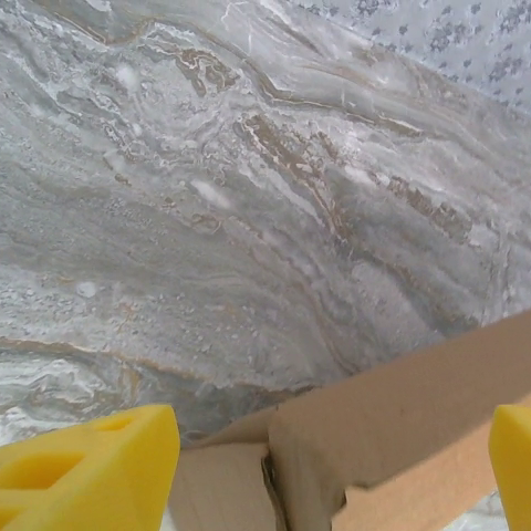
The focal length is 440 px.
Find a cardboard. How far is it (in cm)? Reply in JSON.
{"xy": [377, 450], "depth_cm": 11.6}
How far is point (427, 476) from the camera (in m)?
0.150
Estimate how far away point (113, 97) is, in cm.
31.9
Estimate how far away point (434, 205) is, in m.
0.477
